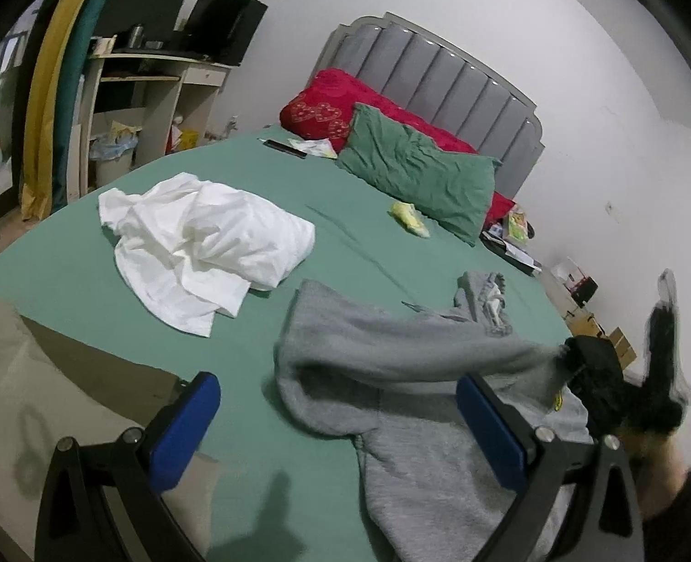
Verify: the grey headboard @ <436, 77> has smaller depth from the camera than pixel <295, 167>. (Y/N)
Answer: N
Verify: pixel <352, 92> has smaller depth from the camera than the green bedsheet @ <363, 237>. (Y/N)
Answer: N
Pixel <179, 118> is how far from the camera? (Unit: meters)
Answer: Around 1.212 m.
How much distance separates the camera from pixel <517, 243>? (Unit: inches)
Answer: The depth is 45.9 in.
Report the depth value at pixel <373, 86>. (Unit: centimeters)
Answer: I'd estimate 130.3 cm.
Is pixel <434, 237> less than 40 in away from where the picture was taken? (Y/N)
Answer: Y
